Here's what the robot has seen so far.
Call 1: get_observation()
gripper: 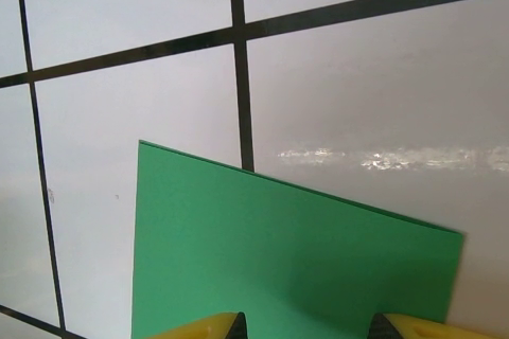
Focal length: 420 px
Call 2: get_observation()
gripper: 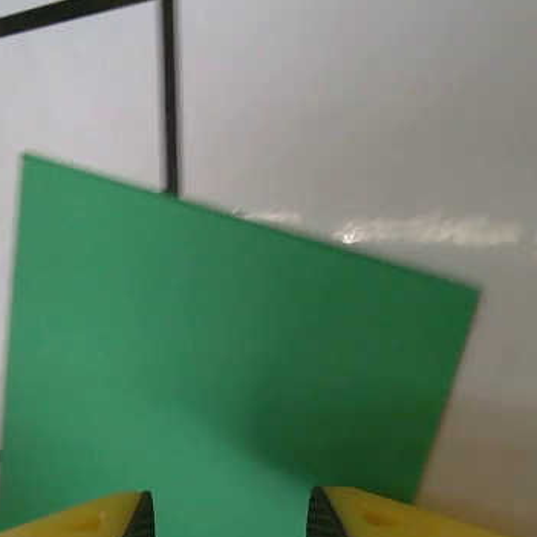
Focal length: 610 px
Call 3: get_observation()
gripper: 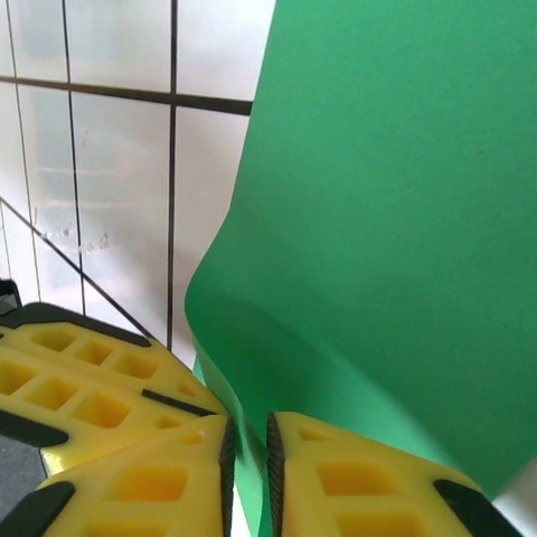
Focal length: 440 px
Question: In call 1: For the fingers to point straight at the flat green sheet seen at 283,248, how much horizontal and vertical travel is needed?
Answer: 0.007m to the left, 0.011m up

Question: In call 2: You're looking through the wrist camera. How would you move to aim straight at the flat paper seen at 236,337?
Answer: 0.001m to the right, 0.020m up

